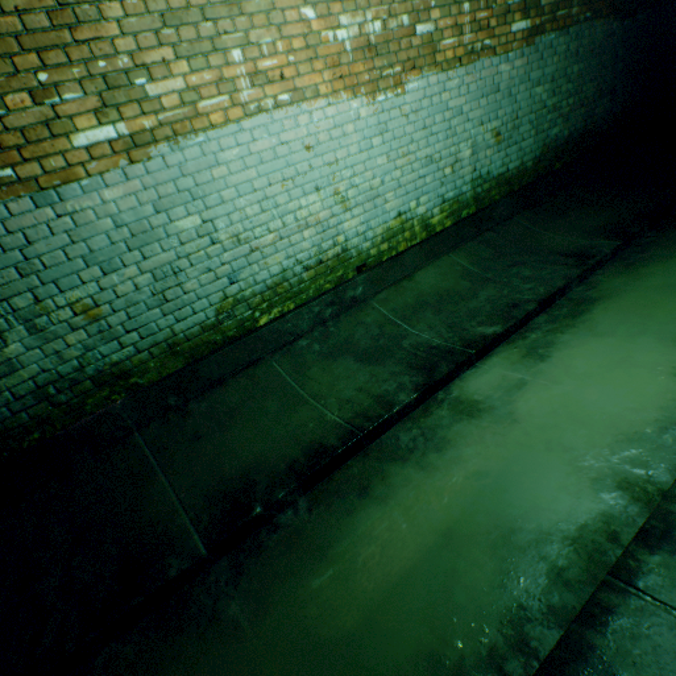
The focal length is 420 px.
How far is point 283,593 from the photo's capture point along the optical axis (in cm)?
218

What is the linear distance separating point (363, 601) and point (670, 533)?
1396 millimetres

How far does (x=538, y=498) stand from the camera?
87.3 inches

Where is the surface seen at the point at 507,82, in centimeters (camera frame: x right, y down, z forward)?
(209, -312, 532)

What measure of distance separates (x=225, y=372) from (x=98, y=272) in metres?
1.26

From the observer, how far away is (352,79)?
4.12 m

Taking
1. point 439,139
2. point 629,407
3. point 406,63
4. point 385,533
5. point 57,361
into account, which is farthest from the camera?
point 439,139

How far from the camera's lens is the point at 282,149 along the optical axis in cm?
386

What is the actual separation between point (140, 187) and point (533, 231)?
4.44 metres

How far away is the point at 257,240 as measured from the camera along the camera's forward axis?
388 cm

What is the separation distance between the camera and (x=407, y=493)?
8.32ft

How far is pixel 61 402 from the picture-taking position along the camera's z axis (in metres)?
3.22

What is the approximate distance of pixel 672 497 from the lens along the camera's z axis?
186cm

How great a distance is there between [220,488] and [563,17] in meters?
6.96

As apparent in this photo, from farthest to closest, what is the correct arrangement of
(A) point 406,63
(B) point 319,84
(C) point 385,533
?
(A) point 406,63, (B) point 319,84, (C) point 385,533

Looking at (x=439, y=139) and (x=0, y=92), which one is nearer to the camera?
(x=0, y=92)

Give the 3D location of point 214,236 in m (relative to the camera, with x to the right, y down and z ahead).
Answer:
(-1.05, -0.85, 3.65)

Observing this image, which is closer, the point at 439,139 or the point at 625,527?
the point at 625,527

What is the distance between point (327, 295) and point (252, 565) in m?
2.58

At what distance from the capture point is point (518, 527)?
210 cm

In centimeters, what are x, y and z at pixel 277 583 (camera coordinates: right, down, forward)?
(-33, 135, 225)

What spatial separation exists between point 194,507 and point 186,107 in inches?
117

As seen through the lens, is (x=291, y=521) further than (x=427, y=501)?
Yes
